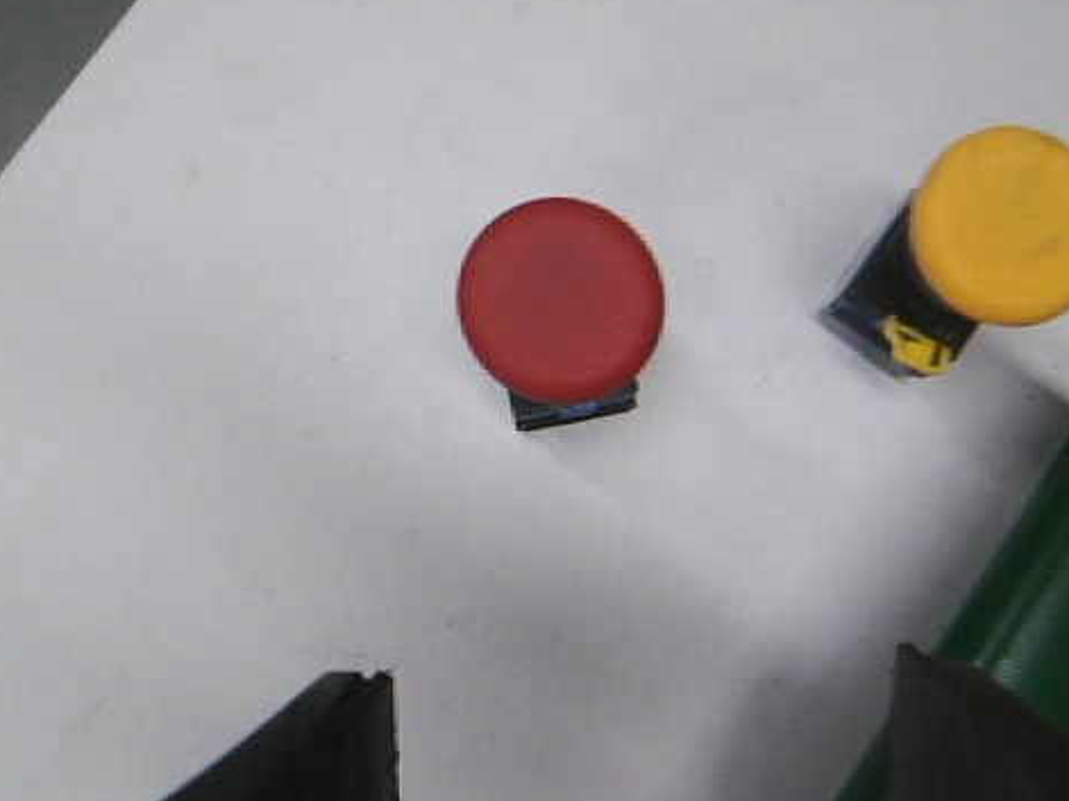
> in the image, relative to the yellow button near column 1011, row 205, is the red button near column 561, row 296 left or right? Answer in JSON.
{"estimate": "left"}
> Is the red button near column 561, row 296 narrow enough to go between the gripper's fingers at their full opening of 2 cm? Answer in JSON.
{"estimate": false}
